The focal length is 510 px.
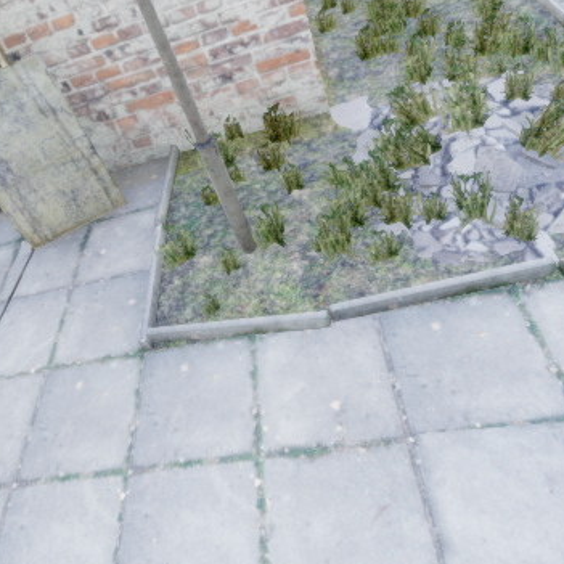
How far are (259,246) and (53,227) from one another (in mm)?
2478

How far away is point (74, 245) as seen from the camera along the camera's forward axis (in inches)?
230

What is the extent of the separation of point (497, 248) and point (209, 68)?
11.6ft

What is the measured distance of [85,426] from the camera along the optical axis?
14.1ft

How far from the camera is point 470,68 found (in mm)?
5774

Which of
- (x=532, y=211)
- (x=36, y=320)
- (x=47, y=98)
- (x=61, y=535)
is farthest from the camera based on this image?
(x=36, y=320)

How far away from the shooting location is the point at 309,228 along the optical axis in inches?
200

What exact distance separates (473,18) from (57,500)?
718cm

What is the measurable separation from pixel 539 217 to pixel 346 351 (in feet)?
6.35

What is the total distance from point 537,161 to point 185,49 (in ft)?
12.1

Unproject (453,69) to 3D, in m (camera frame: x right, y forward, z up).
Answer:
(1.66, 5.05, 2.10)

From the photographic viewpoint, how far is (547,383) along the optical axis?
3754mm

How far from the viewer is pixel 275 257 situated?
4.96 metres

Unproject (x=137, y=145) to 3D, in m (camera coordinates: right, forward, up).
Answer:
(-1.91, 6.37, 1.80)

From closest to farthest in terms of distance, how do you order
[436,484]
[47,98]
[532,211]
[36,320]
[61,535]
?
[436,484]
[61,535]
[532,211]
[47,98]
[36,320]

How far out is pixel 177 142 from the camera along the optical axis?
6.39 m

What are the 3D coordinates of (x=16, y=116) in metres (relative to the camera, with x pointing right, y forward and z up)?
(-2.65, 4.60, 1.64)

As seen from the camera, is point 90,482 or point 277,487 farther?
point 90,482

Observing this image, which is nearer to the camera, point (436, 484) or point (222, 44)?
point (436, 484)

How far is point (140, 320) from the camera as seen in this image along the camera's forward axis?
4.86 meters

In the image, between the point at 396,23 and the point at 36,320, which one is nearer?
the point at 36,320

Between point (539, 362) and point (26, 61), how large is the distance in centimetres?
482

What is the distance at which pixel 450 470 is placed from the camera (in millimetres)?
3541
